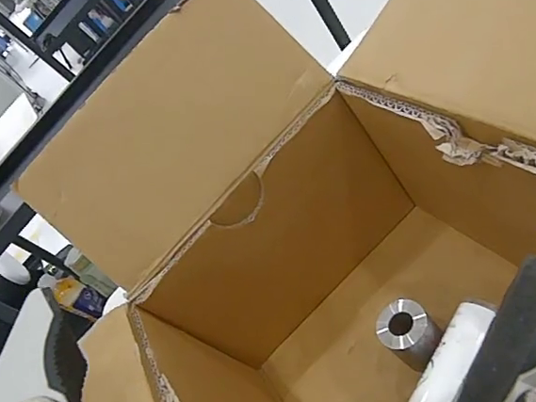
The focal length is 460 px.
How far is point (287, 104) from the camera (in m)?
0.338
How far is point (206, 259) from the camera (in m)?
0.352
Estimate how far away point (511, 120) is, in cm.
21.7
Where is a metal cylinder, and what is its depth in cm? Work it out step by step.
Location: (405, 326)
Endpoints: (394, 351), (425, 312)
Apparent size = √((425 - 394)² + (351 - 312)²) = 50 px
Real size ≈ 3.5 cm
Depth = focal length · real size / apparent size = 460 · 3.5 / 50 = 32.2 cm
